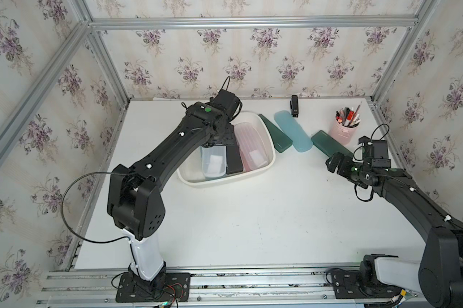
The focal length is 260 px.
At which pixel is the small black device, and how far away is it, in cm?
(294, 104), 117.0 cm
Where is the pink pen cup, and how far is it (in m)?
(347, 120), 1.015 m
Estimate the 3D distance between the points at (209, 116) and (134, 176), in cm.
20.3
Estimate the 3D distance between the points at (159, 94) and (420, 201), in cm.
107.3
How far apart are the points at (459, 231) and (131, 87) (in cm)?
121.8
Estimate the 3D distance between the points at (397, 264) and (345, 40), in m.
0.806
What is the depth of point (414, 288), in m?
0.512
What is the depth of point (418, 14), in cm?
95.5
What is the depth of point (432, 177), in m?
0.936
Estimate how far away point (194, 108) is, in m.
0.623
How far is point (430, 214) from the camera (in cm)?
49.0
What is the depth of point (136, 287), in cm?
68.4
